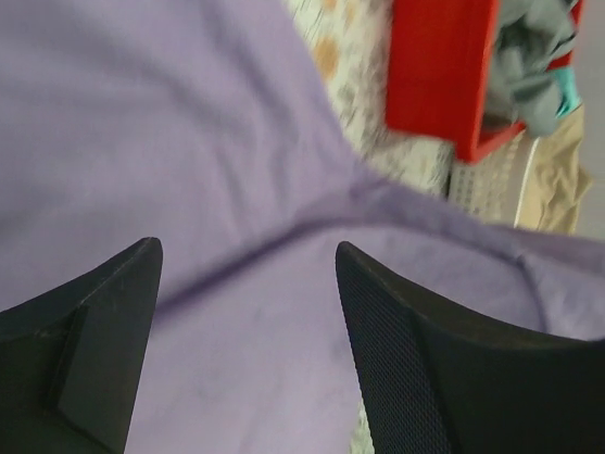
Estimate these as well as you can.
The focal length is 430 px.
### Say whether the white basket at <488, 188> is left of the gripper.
No.

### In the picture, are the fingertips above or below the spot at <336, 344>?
Above.

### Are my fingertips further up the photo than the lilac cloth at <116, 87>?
No.

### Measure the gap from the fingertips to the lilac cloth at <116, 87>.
8.8 centimetres.

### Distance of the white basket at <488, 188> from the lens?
49.4 centimetres.

